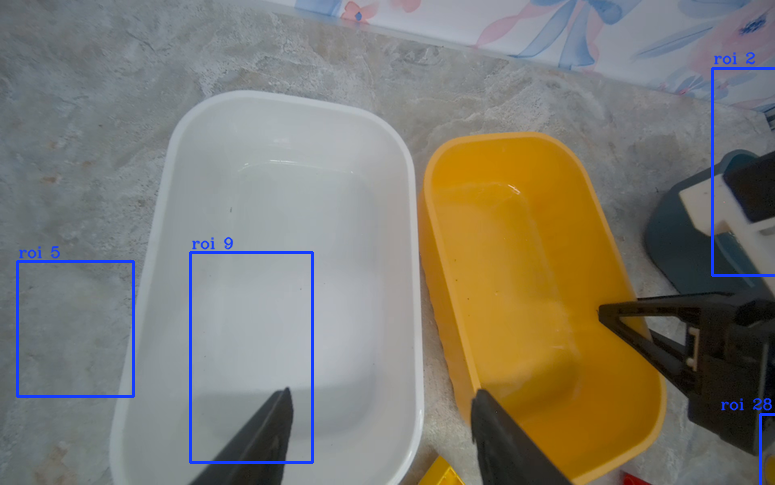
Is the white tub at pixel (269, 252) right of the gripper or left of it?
left
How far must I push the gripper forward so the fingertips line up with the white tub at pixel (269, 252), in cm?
14.6 cm
